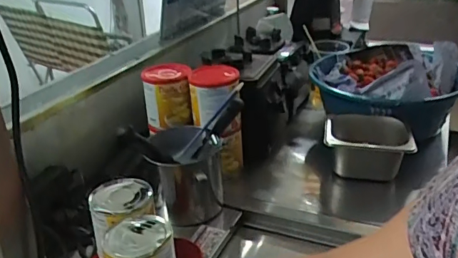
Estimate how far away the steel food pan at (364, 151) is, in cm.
95.1
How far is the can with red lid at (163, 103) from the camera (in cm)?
95.2
